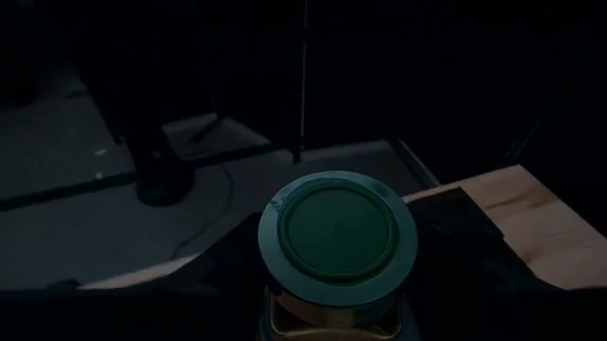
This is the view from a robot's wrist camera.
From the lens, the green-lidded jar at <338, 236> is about 8.0cm away.
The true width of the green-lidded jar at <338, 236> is 4.0cm.
